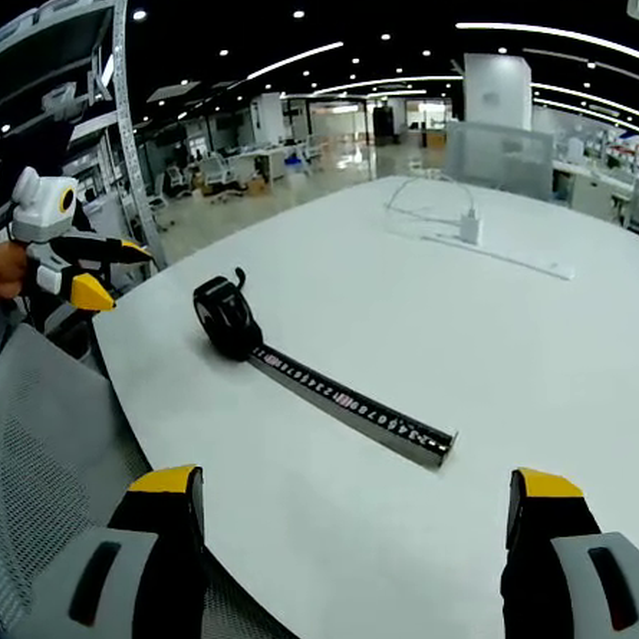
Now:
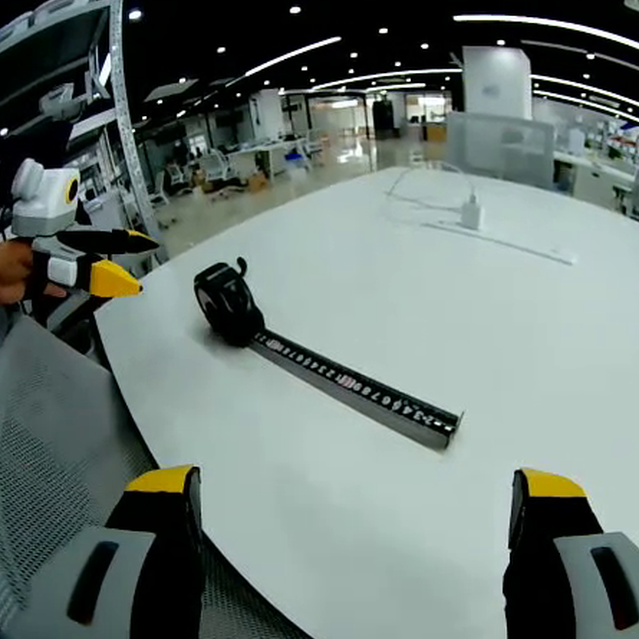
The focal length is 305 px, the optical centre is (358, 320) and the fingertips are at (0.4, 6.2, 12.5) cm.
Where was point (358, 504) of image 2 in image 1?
[353, 519]
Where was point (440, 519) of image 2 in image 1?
[433, 534]
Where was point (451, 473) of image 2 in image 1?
[445, 489]
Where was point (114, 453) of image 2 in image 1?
[112, 459]
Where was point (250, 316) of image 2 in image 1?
[249, 331]
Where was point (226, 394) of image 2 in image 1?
[224, 407]
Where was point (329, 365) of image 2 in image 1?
[327, 383]
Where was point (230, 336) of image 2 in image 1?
[228, 350]
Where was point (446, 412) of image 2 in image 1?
[440, 432]
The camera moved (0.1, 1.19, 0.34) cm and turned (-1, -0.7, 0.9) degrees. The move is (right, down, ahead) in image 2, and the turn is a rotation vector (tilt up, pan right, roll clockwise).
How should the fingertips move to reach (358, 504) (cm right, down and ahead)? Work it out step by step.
Match in image 1: (353, 519)
Lens distortion: too large to triangulate
Depth ≈ 18.7 cm
Right of the camera ≈ 0.0 cm
Down from the camera ≈ 13.0 cm
From the fingertips = (right, down, depth) − fingertips = (0.0, 13.0, 18.7) − (0.4, 6.2, 12.5) = (-0.4, 6.8, 6.2) cm
Would the fingertips close on that exact spot? no
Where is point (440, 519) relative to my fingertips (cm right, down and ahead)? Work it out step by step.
Match in image 1: (433, 534)
Lens distortion: too large to triangulate
Depth ≈ 17.1 cm
Right of the camera ≈ 5.6 cm
Down from the camera ≈ 13.6 cm
From the fingertips = (right, down, depth) − fingertips = (5.6, 13.6, 17.1) − (0.4, 6.2, 12.5) = (5.2, 7.4, 4.6) cm
Would the fingertips close on that exact spot? no
